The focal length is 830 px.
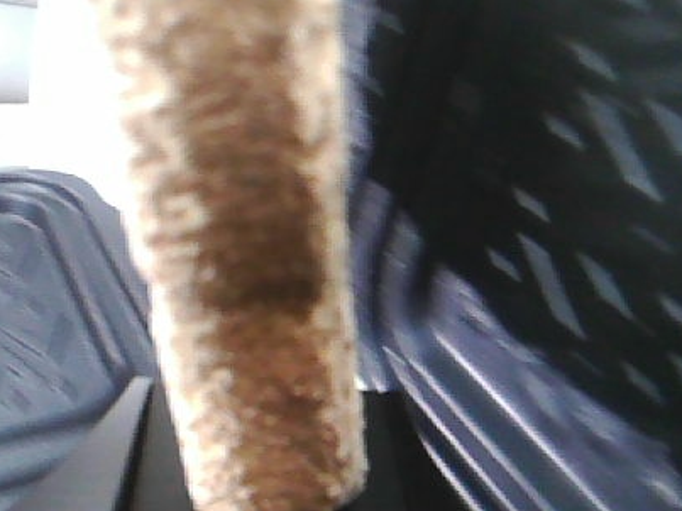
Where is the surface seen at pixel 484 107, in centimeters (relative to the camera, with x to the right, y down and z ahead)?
(2.8, -2.9, 16.5)

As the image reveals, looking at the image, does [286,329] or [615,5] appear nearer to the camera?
[286,329]

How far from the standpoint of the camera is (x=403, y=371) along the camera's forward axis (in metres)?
0.182

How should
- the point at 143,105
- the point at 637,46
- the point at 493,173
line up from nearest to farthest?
the point at 143,105 < the point at 637,46 < the point at 493,173

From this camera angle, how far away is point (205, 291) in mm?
70

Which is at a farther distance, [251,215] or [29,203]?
[29,203]

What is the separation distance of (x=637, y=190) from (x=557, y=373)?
0.035 metres

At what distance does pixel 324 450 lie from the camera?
0.082 m

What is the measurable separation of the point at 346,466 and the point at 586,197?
81mm

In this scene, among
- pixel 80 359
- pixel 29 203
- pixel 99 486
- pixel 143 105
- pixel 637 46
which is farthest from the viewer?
pixel 29 203

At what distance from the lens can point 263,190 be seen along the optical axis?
67mm

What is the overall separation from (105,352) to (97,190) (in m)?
0.072

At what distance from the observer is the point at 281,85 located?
63 millimetres

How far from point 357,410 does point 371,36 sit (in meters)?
0.125

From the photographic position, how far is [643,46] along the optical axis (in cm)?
13.8

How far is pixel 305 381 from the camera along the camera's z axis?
3.02 inches

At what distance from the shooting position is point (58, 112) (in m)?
0.564

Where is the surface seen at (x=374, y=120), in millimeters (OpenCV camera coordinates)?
(8, -31, 190)

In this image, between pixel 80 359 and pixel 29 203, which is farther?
pixel 29 203

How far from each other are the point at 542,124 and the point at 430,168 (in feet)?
0.094

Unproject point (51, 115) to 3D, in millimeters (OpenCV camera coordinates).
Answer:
(-205, -99, 575)

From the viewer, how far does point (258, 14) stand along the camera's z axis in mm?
60

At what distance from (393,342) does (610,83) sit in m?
0.071
